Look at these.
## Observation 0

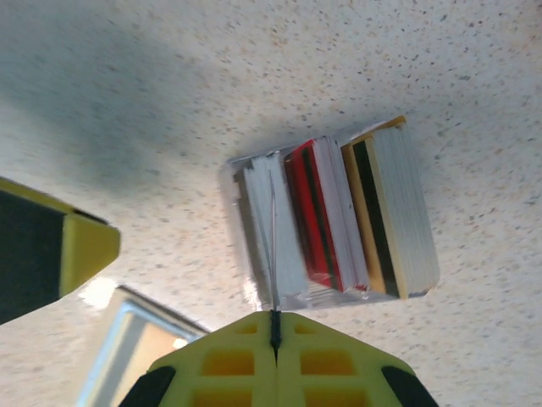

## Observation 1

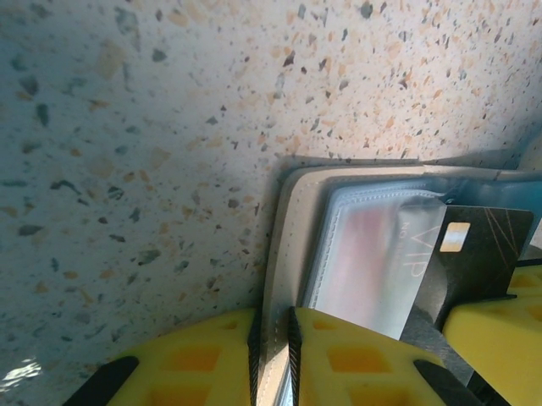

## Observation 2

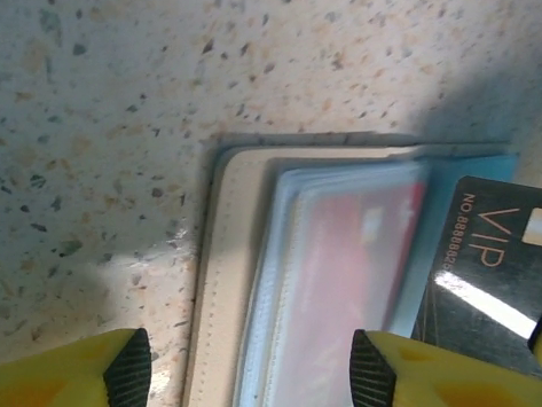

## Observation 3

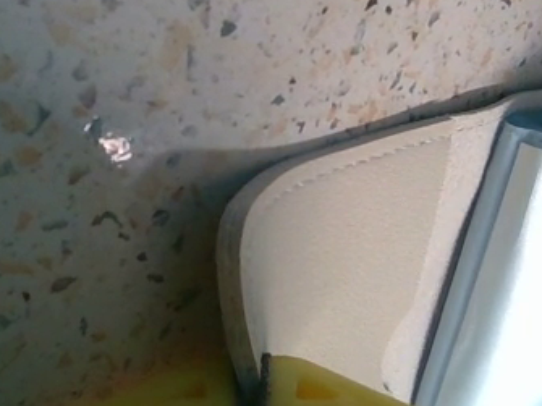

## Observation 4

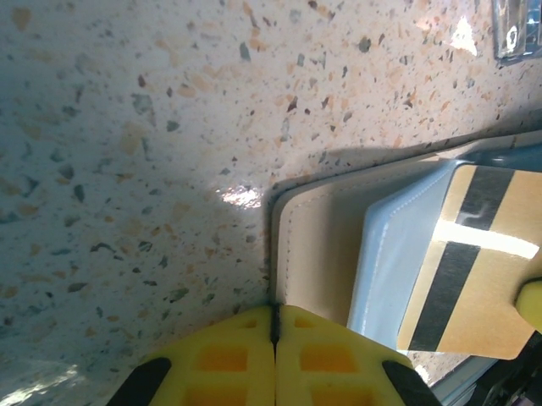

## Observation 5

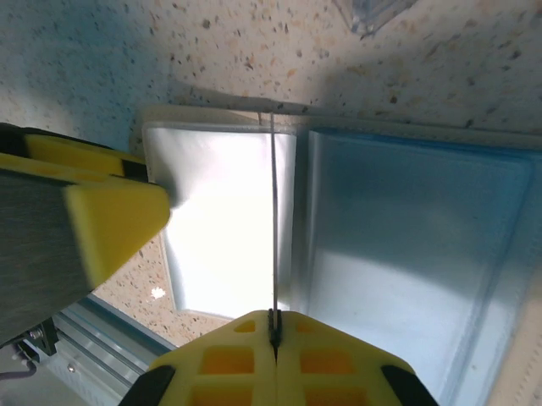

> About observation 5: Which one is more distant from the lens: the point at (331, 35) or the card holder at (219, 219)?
card holder at (219, 219)
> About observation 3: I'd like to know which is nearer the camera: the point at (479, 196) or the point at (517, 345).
point at (479, 196)
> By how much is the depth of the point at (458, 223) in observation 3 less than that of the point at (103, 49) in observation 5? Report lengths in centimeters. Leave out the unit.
2.8
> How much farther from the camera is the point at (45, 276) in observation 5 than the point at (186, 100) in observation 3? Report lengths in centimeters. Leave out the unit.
2.8
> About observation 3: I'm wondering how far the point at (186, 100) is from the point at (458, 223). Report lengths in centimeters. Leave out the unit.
8.0
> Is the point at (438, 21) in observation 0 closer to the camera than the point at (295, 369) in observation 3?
No.
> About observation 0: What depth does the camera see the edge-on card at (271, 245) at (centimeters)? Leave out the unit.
19.7
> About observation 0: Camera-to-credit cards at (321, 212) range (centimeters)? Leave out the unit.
18.7
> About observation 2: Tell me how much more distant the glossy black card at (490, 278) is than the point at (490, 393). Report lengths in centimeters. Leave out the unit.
7.7
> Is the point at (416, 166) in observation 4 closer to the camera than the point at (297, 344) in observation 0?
No.
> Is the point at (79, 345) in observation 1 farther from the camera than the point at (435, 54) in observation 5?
No.
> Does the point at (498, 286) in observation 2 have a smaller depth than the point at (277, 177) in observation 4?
No.
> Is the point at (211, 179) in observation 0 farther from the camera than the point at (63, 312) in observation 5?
No.
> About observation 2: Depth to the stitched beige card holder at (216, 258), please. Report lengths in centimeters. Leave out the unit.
11.0
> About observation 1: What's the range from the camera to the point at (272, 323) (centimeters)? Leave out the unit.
8.9
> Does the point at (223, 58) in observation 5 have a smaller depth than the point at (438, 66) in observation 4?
No.
